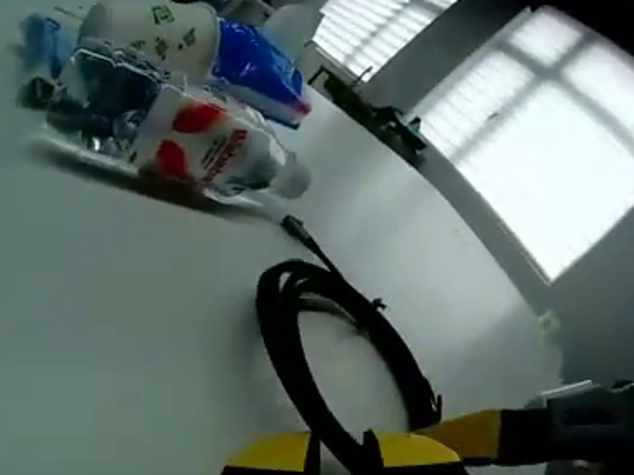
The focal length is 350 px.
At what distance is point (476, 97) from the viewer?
95.46 inches

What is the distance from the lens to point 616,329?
146.4 centimetres

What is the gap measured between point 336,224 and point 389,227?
0.516 ft

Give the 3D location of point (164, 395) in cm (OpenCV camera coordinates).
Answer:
(-5.3, 5.2, 10.4)

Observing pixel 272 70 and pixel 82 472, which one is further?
pixel 272 70

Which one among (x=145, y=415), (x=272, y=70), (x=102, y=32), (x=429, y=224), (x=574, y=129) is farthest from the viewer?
(x=574, y=129)

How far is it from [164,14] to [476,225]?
233.2cm

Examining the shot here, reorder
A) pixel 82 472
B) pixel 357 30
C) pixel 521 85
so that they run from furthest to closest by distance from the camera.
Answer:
pixel 357 30, pixel 521 85, pixel 82 472

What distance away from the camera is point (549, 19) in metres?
2.087

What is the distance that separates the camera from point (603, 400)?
10.0cm

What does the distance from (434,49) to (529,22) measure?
0.932 m

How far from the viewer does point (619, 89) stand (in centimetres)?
165.2

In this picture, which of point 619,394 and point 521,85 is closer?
point 619,394

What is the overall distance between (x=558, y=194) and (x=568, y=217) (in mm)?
171

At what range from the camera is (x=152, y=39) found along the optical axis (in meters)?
0.177

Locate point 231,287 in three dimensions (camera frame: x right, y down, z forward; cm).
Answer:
(-4.3, 2.4, 17.1)

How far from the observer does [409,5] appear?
10.283 ft

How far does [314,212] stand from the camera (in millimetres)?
321

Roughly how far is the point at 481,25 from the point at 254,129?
330.4 cm

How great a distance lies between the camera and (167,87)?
0.512ft

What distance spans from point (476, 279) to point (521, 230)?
5.354 ft

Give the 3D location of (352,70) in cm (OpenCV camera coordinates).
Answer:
(33.9, -176.1, 341.7)

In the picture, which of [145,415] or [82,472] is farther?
[145,415]
